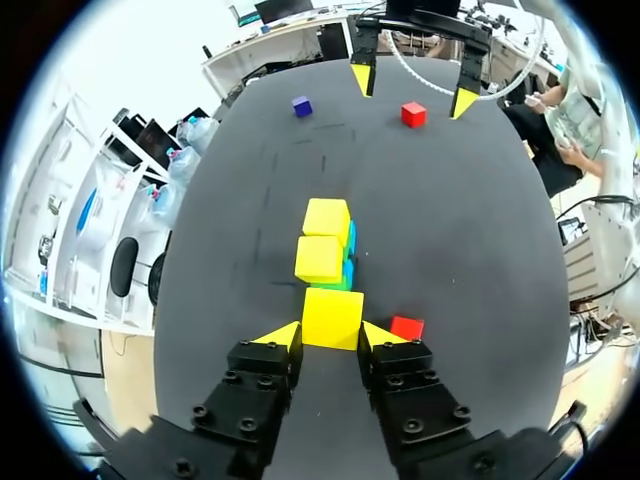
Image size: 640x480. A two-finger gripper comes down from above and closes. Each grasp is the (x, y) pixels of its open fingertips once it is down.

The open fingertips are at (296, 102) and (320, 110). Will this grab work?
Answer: Yes

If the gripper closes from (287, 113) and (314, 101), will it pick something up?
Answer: Yes

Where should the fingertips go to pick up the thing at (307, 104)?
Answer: [[291, 113], [314, 105]]

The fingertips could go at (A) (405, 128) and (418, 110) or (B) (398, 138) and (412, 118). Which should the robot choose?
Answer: A

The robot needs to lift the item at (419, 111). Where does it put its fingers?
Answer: [[398, 110], [421, 130]]

